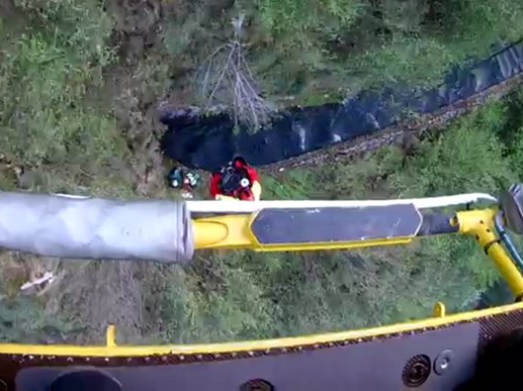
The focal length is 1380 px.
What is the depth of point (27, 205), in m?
4.523
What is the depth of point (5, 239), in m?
4.554
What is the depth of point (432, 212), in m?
5.063
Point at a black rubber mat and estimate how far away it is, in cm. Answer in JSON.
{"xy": [336, 224], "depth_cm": 470.6}
